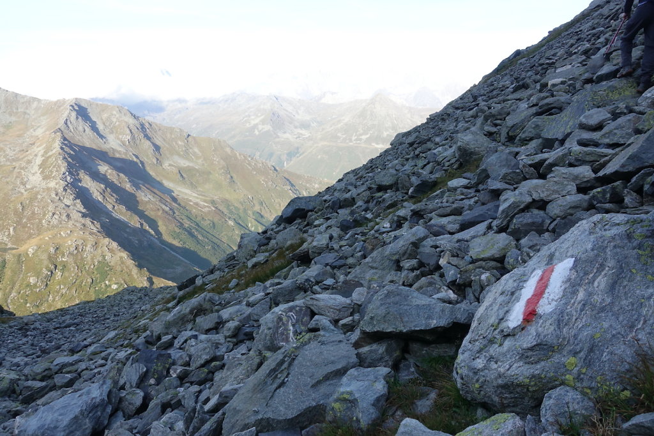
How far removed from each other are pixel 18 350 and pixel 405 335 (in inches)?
1436

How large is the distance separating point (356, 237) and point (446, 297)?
9.62 m

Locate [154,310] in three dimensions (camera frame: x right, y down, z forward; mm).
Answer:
(-12743, 6831, 27125)

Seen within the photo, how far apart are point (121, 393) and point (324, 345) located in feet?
21.2

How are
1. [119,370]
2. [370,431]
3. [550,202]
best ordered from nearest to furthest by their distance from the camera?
[370,431] < [550,202] < [119,370]

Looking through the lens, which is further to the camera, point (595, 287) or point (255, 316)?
point (255, 316)

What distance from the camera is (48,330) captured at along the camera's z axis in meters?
37.5

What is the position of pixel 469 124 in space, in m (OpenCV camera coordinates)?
(10.87, -7.15, 28.02)

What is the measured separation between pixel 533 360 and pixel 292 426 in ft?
13.1

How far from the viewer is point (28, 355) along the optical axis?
91.6ft

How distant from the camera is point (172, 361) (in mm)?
11227

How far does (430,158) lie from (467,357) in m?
20.4

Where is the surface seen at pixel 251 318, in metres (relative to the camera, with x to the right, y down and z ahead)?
(-2.51, 3.36, 12.31)

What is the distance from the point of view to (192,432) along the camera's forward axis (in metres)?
7.27

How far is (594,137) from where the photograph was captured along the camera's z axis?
1089 cm

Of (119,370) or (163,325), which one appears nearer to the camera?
(119,370)

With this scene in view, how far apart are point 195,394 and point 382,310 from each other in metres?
5.45

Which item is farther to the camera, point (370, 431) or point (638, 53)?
point (638, 53)

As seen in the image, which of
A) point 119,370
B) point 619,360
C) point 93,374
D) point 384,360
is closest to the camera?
point 619,360

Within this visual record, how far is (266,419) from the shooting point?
634cm

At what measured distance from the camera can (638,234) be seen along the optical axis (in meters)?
5.18

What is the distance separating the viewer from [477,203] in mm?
13148

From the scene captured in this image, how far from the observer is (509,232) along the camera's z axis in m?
9.54
